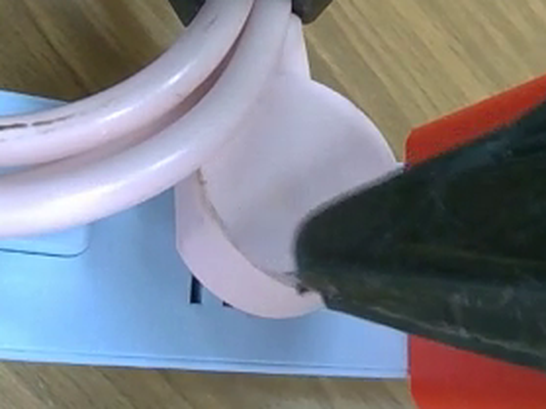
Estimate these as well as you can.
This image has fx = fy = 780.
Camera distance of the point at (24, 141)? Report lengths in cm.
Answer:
Approximately 10.4cm.
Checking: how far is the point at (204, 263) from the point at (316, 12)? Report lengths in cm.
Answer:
That's roughly 4.7cm.
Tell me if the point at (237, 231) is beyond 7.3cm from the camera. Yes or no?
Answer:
yes
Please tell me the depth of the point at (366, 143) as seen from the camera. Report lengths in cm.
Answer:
Close to 12.9cm.
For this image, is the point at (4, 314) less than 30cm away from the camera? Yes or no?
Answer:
yes
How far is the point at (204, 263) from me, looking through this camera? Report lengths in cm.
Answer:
It's 12.0cm away.
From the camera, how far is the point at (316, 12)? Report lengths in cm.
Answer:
13.2cm or so.
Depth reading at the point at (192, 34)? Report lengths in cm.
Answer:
11.5cm.
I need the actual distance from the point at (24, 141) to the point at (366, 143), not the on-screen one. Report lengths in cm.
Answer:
Close to 5.5cm.
